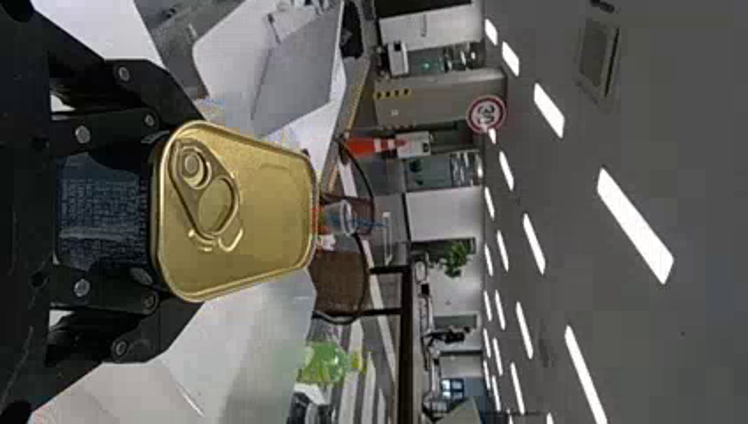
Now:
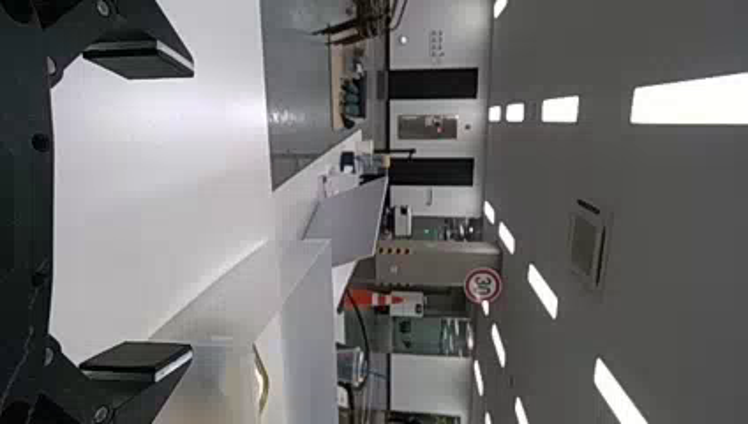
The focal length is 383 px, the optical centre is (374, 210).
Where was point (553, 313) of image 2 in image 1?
[559, 132]
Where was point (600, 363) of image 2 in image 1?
[604, 172]
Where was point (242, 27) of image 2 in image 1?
out of view
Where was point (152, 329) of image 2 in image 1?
out of view
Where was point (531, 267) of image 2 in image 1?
[537, 87]
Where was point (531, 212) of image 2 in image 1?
[537, 24]
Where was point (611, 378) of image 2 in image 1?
[613, 185]
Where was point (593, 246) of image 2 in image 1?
[604, 51]
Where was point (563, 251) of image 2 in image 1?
[571, 63]
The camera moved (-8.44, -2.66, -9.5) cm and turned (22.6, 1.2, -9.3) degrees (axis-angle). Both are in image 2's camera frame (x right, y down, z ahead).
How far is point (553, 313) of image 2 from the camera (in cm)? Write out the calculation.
Match in image 1: (559, 132)
Lens distortion: small
Corrected for the turn = (559, 132) rotated by (-22.6, -1.2, 9.3) degrees = (549, 315)
Disparity in x = 549 - 553 = -4 px, too small to triangulate
Estimated depth ≈ 494.0 cm
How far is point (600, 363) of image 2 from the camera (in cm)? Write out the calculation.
Match in image 1: (604, 172)
Lens distortion: small
Corrected for the turn = (604, 172) rotated by (-22.6, -1.2, 9.3) degrees = (597, 365)
Disparity in x = 597 - 600 = -3 px, too small to triangulate
Estimated depth ≈ 358.3 cm
